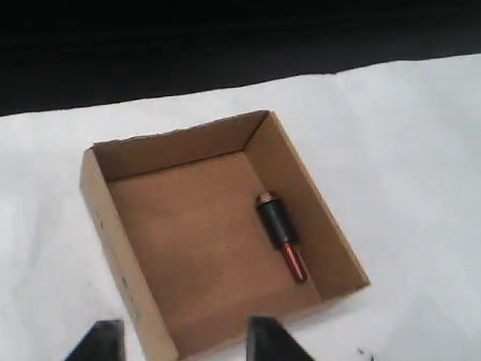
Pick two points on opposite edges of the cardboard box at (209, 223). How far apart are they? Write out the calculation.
Actual size: about 15.5 cm
Edge pixels: (110, 265), (313, 181)
Size in pixels = sqrt((313 - 110)^2 + (265 - 181)^2) = 220 px
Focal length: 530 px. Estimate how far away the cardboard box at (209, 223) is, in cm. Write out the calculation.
Distance = focal length * actual size / size in pixels = 530 * 15.5 / 220 = 37.3 cm
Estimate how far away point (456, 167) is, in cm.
48.9
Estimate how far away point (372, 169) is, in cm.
46.3
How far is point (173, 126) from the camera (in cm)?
43.1
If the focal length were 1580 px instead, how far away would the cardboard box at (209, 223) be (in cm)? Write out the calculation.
Distance = focal length * actual size / size in pixels = 1580 * 15.5 / 220 = 111.3 cm
